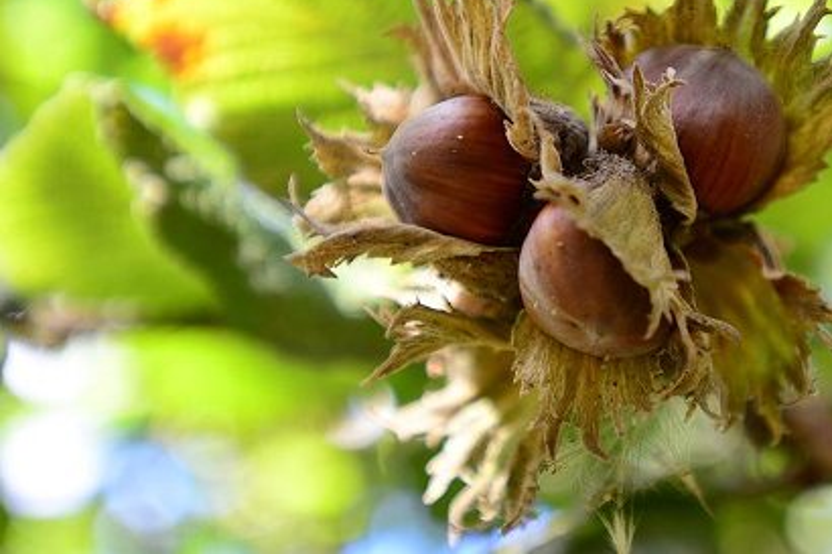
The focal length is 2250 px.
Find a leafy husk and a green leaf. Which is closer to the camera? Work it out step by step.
Leafy husk: at (759, 325), depth: about 24.0 cm
Green leaf: at (232, 242), depth: about 30.5 cm
Comparison: 24.0 < 30.5
Closer to the camera: leafy husk
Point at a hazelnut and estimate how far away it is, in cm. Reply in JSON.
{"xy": [721, 122], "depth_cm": 23.0}
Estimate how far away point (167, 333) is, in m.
0.349
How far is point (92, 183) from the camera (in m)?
0.315
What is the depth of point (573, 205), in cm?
21.8
